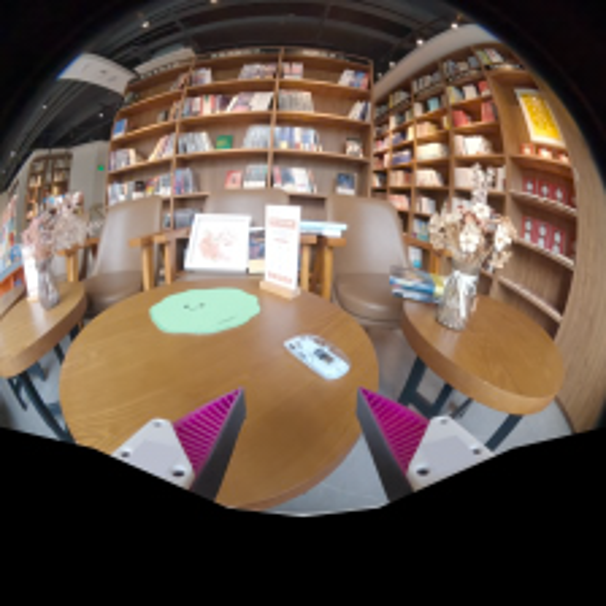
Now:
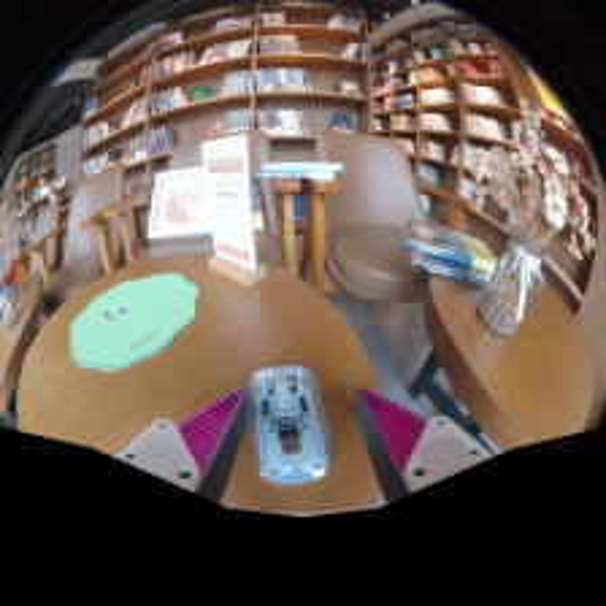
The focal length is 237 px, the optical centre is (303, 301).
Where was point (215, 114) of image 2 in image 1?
[235, 164]
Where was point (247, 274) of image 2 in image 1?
[290, 292]
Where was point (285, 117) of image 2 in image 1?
[297, 175]
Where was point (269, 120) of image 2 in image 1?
[283, 176]
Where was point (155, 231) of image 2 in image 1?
[191, 262]
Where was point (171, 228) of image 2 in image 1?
[205, 262]
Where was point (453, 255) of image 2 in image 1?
[421, 286]
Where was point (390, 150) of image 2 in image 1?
[384, 210]
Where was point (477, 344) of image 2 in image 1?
[433, 332]
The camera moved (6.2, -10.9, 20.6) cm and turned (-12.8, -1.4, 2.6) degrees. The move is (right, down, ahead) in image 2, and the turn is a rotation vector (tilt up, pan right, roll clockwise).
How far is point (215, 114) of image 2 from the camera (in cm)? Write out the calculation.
In image 1: (235, 164)
Lens distortion: too large to triangulate
Depth ≈ 141.4 cm
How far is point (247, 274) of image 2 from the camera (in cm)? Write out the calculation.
In image 1: (290, 292)
Lens distortion: small
Without the rotation = (290, 292) rotated by (12.8, 1.4, -2.6) degrees = (294, 238)
Disparity in x = 294 - 247 = 47 px
Pixels from centre = 294 - 303 = -9 px
Depth = (focal length · move right - pixels from centre · move ahead) / disparity = (237 · 6.2 - (-9) · 20.6) / 47 = (1469.4 - (-185.4)) / 47 = 1654.8 / 47 = 35.2 cm
